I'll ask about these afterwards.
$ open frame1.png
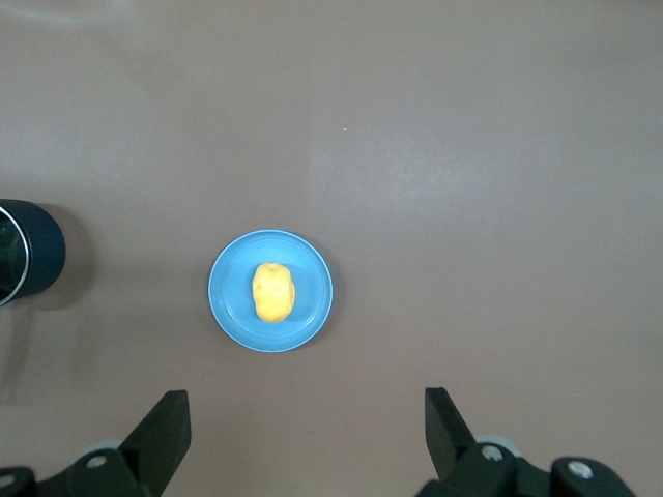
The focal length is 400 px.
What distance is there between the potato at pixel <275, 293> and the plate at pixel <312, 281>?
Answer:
Approx. 7.1 centimetres.
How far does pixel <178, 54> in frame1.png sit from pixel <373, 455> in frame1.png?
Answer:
Approx. 73.6 centimetres.
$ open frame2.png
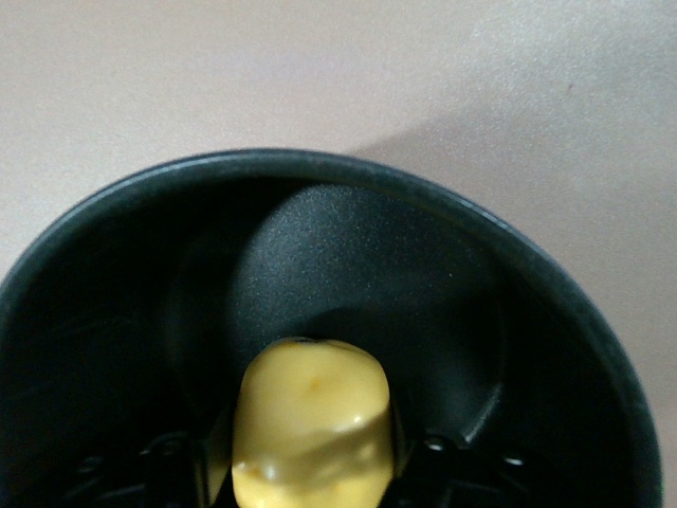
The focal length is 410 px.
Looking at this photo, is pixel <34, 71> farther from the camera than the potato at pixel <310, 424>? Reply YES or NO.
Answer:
YES.
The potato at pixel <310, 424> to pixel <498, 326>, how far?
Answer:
Approx. 8.8 centimetres.
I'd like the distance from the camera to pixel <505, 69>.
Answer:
Approx. 14.8 centimetres.
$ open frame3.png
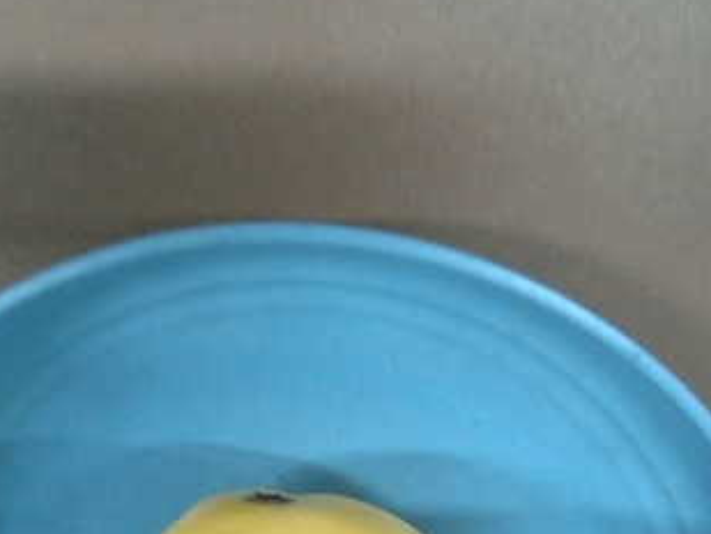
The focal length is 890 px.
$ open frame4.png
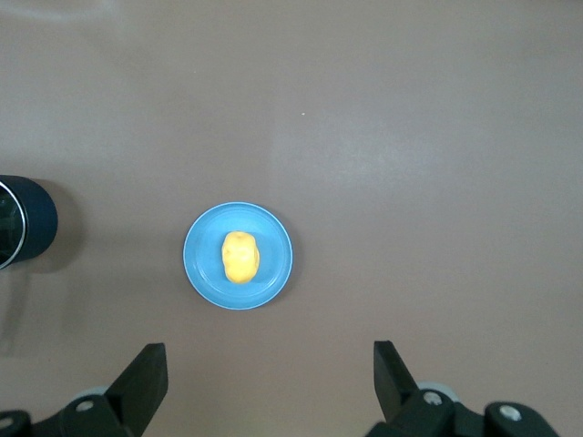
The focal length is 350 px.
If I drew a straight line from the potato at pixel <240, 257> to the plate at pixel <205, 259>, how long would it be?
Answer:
Approx. 9.0 centimetres.
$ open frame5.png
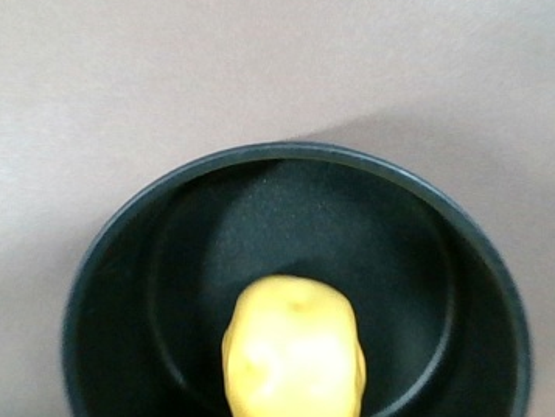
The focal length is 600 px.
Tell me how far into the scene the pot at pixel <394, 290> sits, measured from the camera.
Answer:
Approx. 28.7 centimetres.
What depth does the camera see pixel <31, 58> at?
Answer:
Approx. 28.8 centimetres.
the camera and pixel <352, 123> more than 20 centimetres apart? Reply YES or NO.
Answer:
YES.
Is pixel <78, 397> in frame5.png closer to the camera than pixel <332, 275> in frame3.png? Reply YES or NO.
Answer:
NO.
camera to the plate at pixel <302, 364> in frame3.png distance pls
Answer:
Approx. 17.2 centimetres.
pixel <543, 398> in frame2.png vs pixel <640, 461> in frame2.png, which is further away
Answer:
Pixel <543, 398> in frame2.png.
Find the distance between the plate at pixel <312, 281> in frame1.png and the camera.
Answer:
Approx. 65.0 centimetres.
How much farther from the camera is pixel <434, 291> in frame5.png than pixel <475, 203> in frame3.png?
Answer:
11.6 centimetres.
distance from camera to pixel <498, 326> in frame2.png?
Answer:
Approx. 16.8 centimetres.
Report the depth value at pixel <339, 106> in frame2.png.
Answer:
Approx. 15.8 centimetres.
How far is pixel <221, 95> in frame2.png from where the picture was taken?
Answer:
Approx. 16.3 centimetres.
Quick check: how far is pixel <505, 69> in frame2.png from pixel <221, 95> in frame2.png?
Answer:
Approx. 10.9 centimetres.
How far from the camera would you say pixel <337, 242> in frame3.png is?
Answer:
Approx. 15.4 centimetres.
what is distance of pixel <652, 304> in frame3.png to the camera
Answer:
Approx. 17.3 centimetres.
